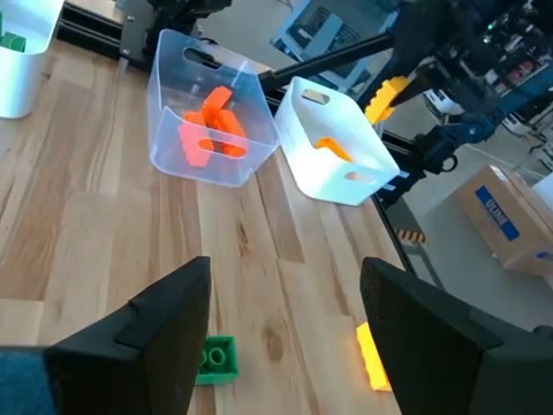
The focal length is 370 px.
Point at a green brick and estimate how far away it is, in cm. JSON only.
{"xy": [219, 364], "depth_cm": 29.3}
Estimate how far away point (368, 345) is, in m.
0.387
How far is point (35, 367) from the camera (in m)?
0.034
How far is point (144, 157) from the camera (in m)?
0.429
